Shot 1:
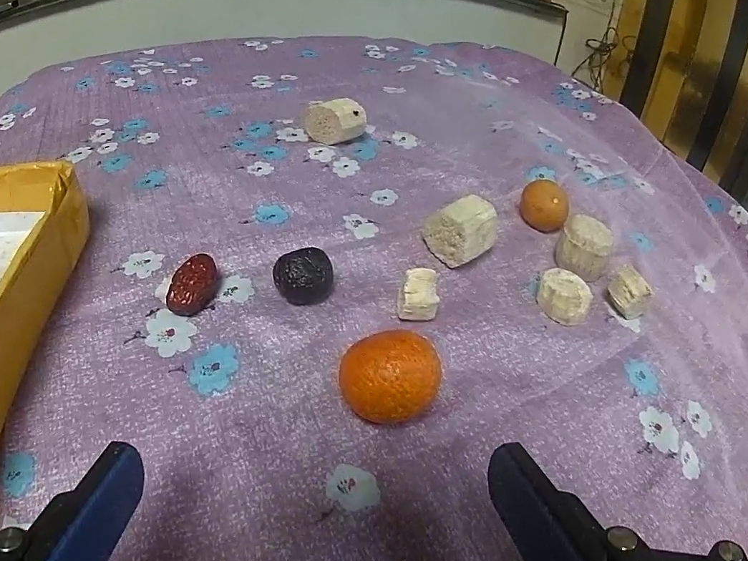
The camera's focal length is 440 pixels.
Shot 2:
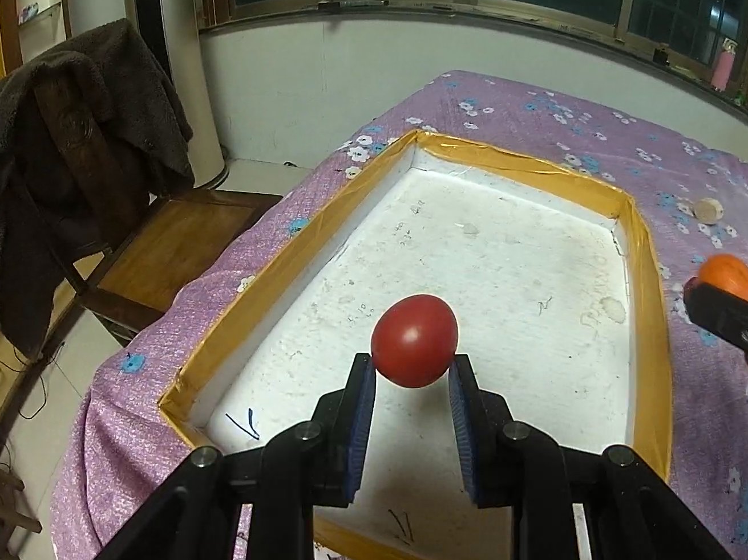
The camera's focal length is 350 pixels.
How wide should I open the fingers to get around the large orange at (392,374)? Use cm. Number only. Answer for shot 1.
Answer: 3.4
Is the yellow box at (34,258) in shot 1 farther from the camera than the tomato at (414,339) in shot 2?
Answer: yes
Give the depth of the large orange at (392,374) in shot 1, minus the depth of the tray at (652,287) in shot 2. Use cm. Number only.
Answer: -6.1
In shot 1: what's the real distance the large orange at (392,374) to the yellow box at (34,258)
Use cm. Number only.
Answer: 14.9
